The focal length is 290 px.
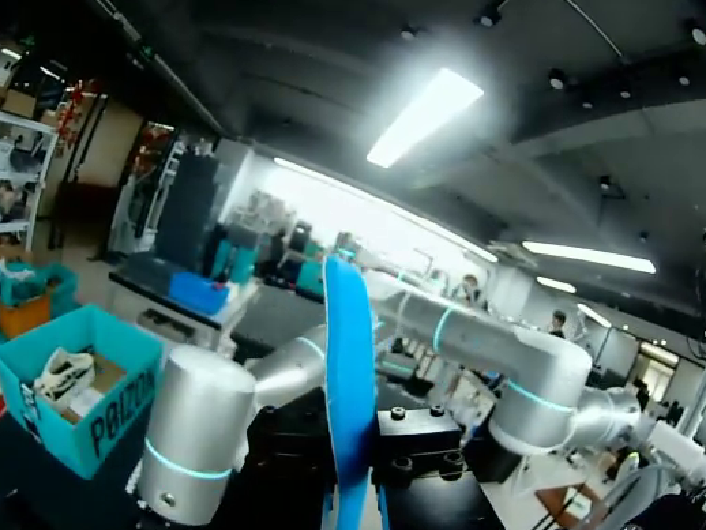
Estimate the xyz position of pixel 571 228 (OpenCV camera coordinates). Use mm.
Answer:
(3245, -596, 3365)

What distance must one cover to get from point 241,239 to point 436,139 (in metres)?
2.568

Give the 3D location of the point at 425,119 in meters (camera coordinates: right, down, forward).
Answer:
(0.533, -1.078, 1.885)

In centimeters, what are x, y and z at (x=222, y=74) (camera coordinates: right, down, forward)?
(-189.9, -284.2, 324.7)

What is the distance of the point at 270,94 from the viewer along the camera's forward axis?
371.9 centimetres

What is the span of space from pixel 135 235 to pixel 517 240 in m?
6.416

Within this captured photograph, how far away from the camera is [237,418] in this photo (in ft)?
0.713

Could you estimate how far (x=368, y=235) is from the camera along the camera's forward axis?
5013 millimetres

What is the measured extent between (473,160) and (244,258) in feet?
8.470

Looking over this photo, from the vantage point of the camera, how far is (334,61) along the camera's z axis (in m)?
2.508

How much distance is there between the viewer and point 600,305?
456.4 centimetres

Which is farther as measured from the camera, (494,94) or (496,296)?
(496,296)

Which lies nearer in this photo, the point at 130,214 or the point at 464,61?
the point at 464,61

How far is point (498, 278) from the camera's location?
5119mm

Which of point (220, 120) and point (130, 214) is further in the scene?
point (220, 120)

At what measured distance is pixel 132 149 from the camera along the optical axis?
3.380 m

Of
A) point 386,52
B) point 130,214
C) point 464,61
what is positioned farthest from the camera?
point 130,214

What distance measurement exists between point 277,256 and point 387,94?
2899mm

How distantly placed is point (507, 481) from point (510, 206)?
374.0 cm

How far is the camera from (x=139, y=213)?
139.51 inches

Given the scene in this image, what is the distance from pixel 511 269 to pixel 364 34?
484.0 cm

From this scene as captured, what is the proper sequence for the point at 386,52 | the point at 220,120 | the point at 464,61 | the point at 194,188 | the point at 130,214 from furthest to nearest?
the point at 220,120 > the point at 130,214 > the point at 386,52 > the point at 464,61 > the point at 194,188

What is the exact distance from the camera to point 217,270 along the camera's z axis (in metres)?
1.955
